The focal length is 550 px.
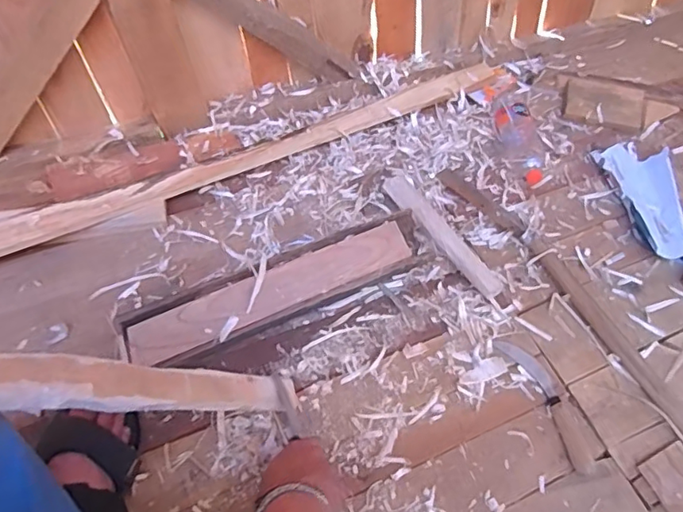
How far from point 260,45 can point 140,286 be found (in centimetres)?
47.1

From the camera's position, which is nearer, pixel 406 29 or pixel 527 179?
pixel 527 179

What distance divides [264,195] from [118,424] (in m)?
0.409

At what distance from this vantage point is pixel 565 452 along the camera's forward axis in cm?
67.4

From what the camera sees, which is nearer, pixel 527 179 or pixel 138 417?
pixel 138 417

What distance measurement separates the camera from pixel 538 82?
110.2 centimetres

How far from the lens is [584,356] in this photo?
29.16 inches

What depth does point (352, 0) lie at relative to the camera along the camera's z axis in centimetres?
95.8

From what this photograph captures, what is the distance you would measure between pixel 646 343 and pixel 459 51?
0.691 metres

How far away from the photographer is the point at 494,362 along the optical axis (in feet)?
2.420

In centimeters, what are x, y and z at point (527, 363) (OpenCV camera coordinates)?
(25.9, 14.9, 73.7)

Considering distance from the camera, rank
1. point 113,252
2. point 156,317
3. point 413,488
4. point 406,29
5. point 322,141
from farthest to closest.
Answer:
1. point 406,29
2. point 322,141
3. point 113,252
4. point 156,317
5. point 413,488

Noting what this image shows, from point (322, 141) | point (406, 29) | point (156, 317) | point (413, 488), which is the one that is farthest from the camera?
point (406, 29)

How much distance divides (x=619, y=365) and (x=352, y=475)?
393 millimetres

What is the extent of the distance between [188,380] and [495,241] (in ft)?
1.707

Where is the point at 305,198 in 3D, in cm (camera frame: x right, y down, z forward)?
(-5.6, -9.6, 91.7)

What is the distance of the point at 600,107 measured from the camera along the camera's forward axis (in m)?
1.021

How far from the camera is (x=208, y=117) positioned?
3.250 ft

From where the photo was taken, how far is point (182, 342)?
0.728 meters

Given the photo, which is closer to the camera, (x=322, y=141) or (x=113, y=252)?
(x=113, y=252)

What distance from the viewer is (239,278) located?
76.7cm

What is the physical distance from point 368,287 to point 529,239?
27.4 centimetres

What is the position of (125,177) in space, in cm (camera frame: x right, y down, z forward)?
(-33.1, -12.4, 89.1)
